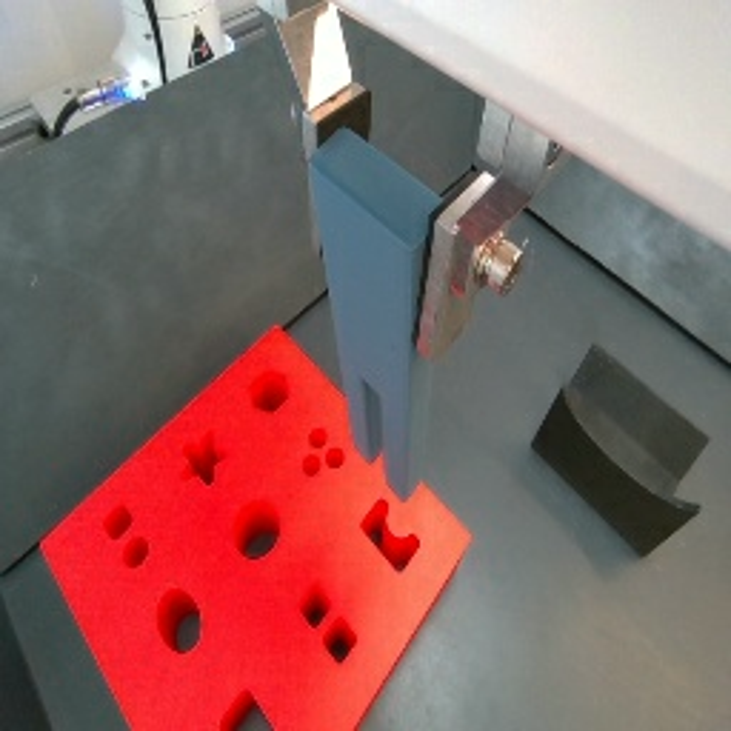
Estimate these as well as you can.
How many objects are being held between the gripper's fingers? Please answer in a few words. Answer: One object
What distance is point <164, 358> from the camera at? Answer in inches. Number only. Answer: 16.2
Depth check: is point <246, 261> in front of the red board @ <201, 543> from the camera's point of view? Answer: Nope.
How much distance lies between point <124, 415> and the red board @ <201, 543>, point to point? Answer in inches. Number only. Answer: 5.2
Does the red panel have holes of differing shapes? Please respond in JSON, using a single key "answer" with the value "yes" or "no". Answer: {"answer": "yes"}
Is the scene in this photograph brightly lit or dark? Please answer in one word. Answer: Bright
